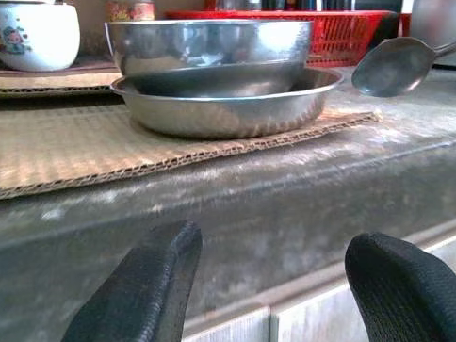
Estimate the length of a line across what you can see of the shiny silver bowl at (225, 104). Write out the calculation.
Real size ≈ 12.7 cm
Edges: (128, 107), (324, 101)
Size in the image = √((324 - 128)² + (107 - 101)²) = 196 px
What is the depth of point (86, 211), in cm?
17.3
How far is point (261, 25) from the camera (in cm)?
22.6
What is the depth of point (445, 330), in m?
0.061
